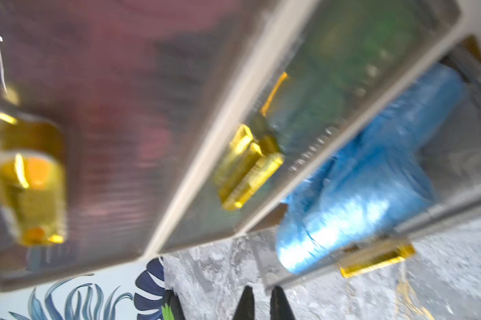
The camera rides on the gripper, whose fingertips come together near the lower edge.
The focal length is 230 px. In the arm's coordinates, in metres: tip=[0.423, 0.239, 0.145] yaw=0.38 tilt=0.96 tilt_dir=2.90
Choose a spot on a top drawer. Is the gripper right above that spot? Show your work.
Top drawer: pixel (87, 92)
Where the gripper would land: (395, 242)
Gap right in the image ≈ -0.017 m
Gap up in the image ≈ 0.071 m
Image right, in the arm's axes = (cos(yaw), sin(yaw)) = (cos(0.38), sin(0.38)) = (0.929, 0.371)
Image up, in the arm's axes = (-sin(yaw), cos(yaw)) = (-0.371, 0.929)
Move = gap right × image right + gap up × image up = -0.017 × (0.929, 0.371) + 0.071 × (-0.371, 0.929) = (-0.042, 0.060) m
Target = tip + move = (0.423, 0.239) + (-0.042, 0.060) = (0.381, 0.299) m
Length of the move = √((-0.042)² + 0.060²) = 0.073 m
Lined up (within 0.02 m)? 0.073 ≥ 0.02, so no
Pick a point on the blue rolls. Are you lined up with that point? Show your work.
Blue rolls: pixel (355, 189)
Where the gripper would land: (395, 242)
Gap right in the image ≈ 0.009 m (measured parallel to the ground, though from here the point appears left of the landing spot)
Gap up in the image ≈ 0.042 m
Image right, in the arm's axes = (cos(yaw), sin(yaw)) = (cos(0.38), sin(0.38)) = (0.929, 0.371)
Image up, in the arm's axes = (-sin(yaw), cos(yaw)) = (-0.371, 0.929)
Move = gap right × image right + gap up × image up = 0.009 × (0.929, 0.371) + 0.042 × (-0.371, 0.929) = (-0.007, 0.042) m
Target = tip + move = (0.423, 0.239) + (-0.007, 0.042) = (0.416, 0.281) m
Length of the move = √((-0.007)² + 0.042²) = 0.043 m
Lined up (within 0.02 m)? 0.043 ≥ 0.02, so no
